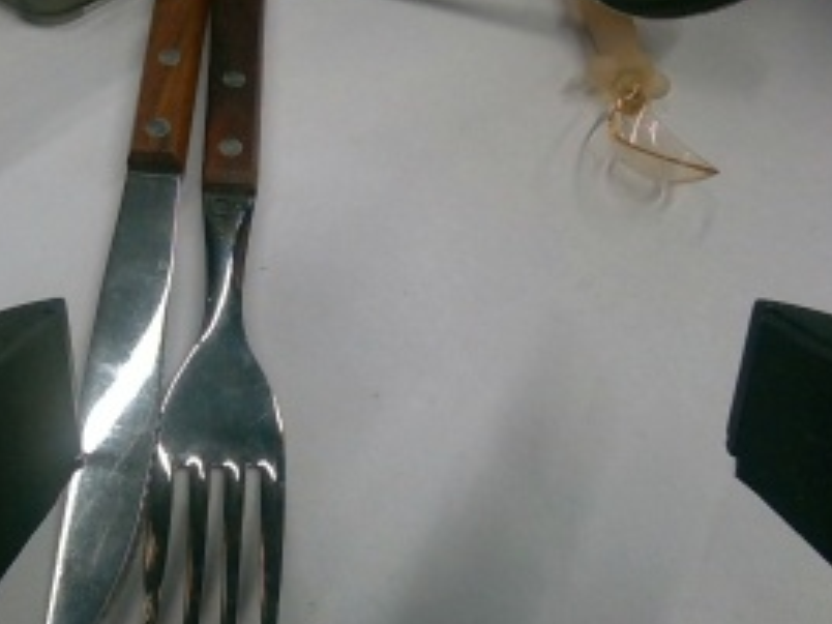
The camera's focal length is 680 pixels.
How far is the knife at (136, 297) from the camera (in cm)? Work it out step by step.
Real span: about 1.4 cm
Edge pixels: (102, 292), (167, 302)
Span in pixels = sqrt((167 - 102)^2 + (302 - 292)^2) = 66 px
Distance from the camera = focal length * real span / span in pixels = 680 * 1.4 / 66 = 14.4 cm
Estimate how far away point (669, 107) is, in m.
0.217
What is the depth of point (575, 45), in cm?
23.1
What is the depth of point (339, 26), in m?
0.219
